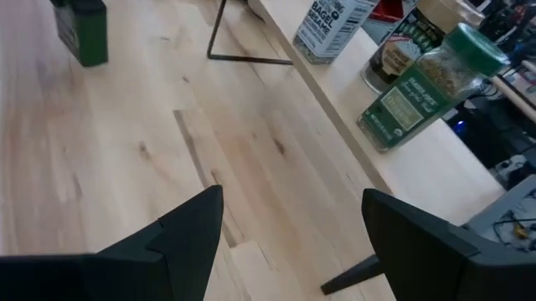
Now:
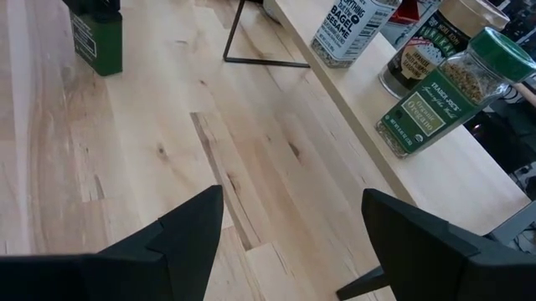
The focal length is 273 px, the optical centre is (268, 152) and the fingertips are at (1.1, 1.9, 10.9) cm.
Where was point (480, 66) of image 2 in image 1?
[455, 61]
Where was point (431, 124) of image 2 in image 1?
[410, 118]
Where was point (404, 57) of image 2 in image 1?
[385, 53]
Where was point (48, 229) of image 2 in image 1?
[22, 230]
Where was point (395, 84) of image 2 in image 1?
[377, 80]
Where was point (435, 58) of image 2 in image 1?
[414, 54]
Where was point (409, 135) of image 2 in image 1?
[388, 129]
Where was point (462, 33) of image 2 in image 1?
[439, 29]
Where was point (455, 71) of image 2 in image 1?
[431, 66]
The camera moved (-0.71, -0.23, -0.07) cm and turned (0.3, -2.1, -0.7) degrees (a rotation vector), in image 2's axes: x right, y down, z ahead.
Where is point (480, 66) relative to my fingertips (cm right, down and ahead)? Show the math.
Same point in image 1: (455, 61)
Lens distortion: small
With the camera's turn undone = (455, 61) rotated by (-0.3, 2.1, 0.7) degrees = (471, 63)
Disparity in x = 471 - 480 = -9 px, too small to triangulate
Estimated depth ≈ 18.7 cm
Right of the camera ≈ 14.8 cm
Down from the camera ≈ -6.0 cm
From the fingertips = (right, down, depth) - fingertips = (14.8, -6.0, 18.7) - (1.1, 1.9, 10.9) = (13.7, -7.9, 7.8) cm
Between the fingers? no
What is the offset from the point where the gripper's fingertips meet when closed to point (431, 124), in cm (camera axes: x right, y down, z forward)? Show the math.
Same point in image 1: (410, 118)
Lens distortion: small
With the camera's turn undone = (410, 118) rotated by (-0.3, 2.1, 0.7) degrees = (423, 121)
Disparity in x = 423 - 431 = -8 px, too small to triangulate
Estimated depth ≈ 21.7 cm
Right of the camera ≈ 13.1 cm
Down from the camera ≈ -2.3 cm
From the fingertips = (right, down, depth) - fingertips = (13.1, -2.3, 21.7) - (1.1, 1.9, 10.9) = (12.0, -4.2, 10.8) cm
Between the fingers? no
